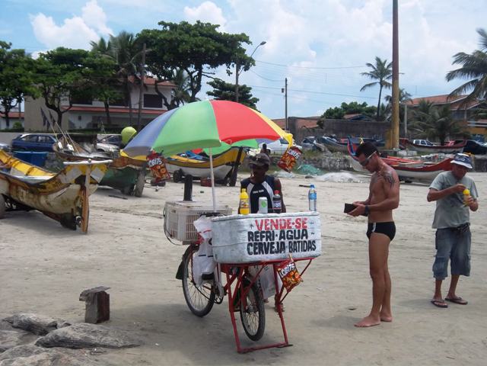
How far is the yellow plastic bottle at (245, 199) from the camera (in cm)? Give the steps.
Edges: (244, 188), (244, 215)
Real size ≈ 20.4 cm
Size in the image = 215 − 188 = 27 px
Focal length ≈ 660 px
Distance from the camera = focal length × real size ÷ size in the image = 660 × 20.4 ÷ 27 = 498.7 cm
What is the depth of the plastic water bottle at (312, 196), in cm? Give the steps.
Edges: (312, 184), (312, 211)
Real size ≈ 22.0 cm
Size in the image = 211 − 184 = 27 px
Distance from the camera = focal length × real size ÷ size in the image = 660 × 22.0 ÷ 27 = 537.8 cm
